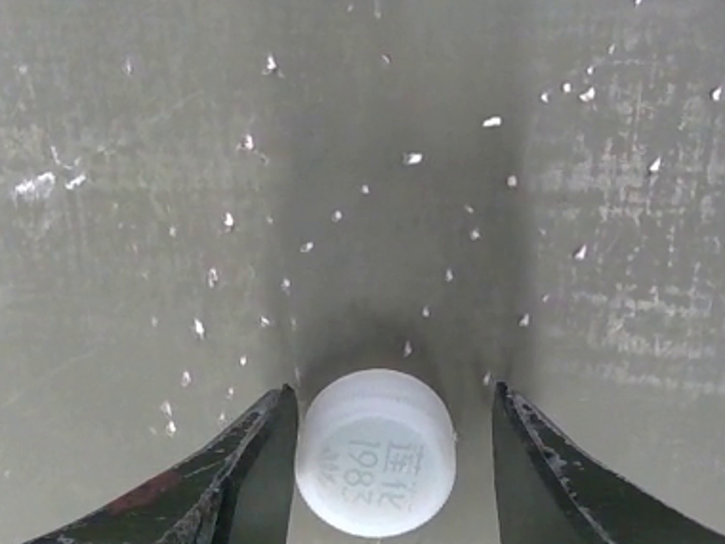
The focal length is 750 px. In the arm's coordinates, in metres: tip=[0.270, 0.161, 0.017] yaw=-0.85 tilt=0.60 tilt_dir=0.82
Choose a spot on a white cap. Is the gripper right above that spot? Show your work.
White cap: at (374, 439)
Where the gripper would land: (397, 405)
Error right in the image ≈ -0.003 m
Error up in the image ≈ 0.000 m
Image right, in the arm's axes = (cos(yaw), sin(yaw)) = (cos(-0.85), sin(-0.85)) = (0.660, -0.751)
Image up, in the arm's axes = (-sin(yaw), cos(yaw)) = (0.751, 0.660)
Move = error right × image right + error up × image up = -0.003 × (0.660, -0.751) + 0.000 × (0.751, 0.660) = (-0.002, 0.002) m
Goal = tip + move = (0.270, 0.161) + (-0.002, 0.002) = (0.268, 0.163) m
Length of the move = √((-0.002)² + 0.002²) = 0.003 m
Lined up (within 0.02 m)? 0.003 < 0.02, so yes
